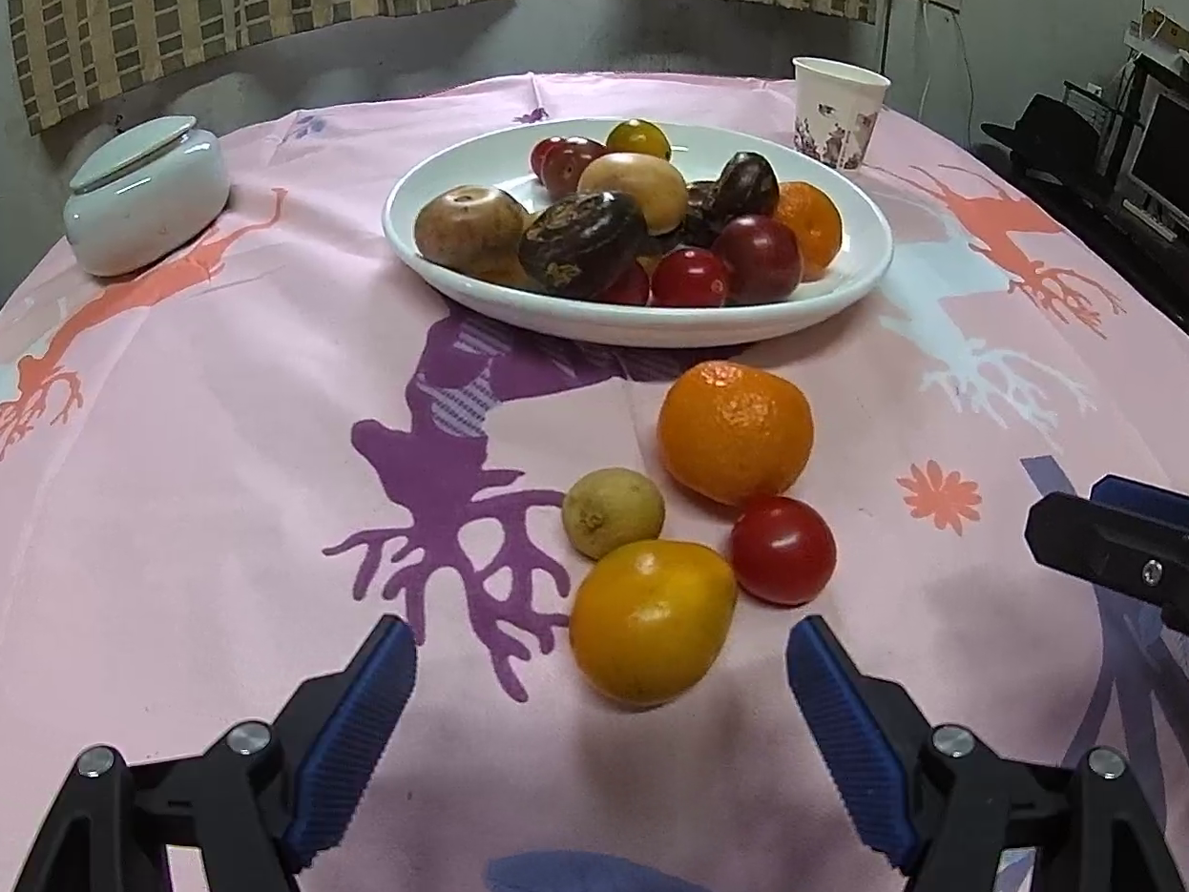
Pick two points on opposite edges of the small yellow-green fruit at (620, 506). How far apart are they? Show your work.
Physical span ≈ 2.8 cm
Edge pixels: (564, 528), (659, 492)
Span in the image = √((659 - 564)² + (528 - 492)²) = 102 px
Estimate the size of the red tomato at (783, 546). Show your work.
Physical span ≈ 2.9 cm
Edge pixels: (760, 600), (803, 503)
Span in the image = √((803 - 760)² + (600 - 503)²) = 106 px
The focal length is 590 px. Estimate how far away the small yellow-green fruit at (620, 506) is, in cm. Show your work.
Depth = focal length · physical span / span in the image = 590 · 2.8 / 102 = 16.2 cm
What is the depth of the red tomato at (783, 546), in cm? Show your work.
Depth = focal length · physical span / span in the image = 590 · 2.9 / 106 = 16.1 cm
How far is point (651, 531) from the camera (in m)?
0.152
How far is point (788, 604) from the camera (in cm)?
15.8
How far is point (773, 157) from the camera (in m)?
0.328
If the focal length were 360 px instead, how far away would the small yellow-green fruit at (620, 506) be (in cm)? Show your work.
Depth = focal length · physical span / span in the image = 360 · 2.8 / 102 = 9.9 cm
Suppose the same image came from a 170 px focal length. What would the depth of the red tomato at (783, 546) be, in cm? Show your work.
Depth = focal length · physical span / span in the image = 170 · 2.9 / 106 = 4.7 cm
